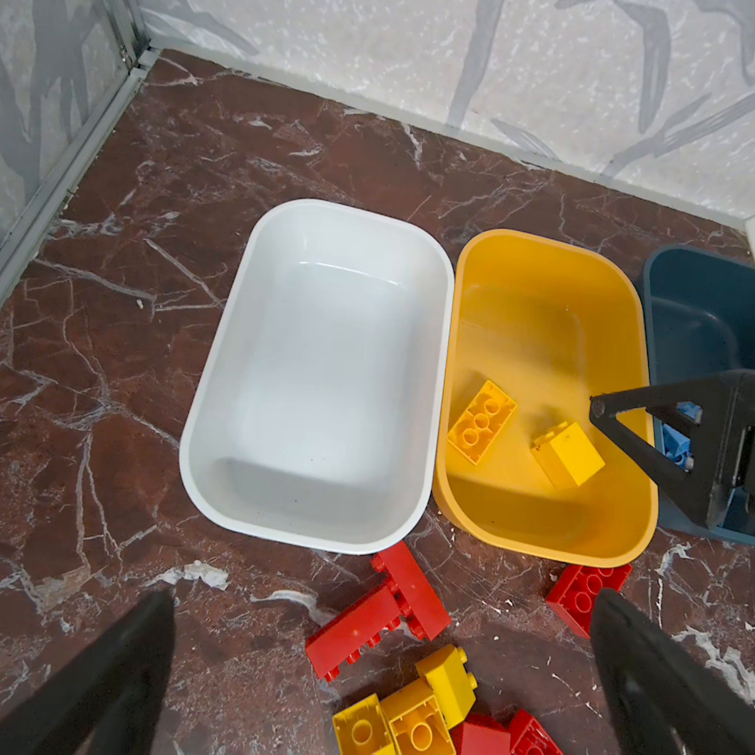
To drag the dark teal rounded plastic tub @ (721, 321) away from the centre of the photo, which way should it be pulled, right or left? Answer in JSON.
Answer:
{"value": "right"}
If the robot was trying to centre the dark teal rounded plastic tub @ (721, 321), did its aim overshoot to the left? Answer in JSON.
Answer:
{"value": "yes"}
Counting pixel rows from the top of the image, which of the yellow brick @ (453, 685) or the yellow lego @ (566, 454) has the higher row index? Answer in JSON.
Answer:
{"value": "the yellow brick"}
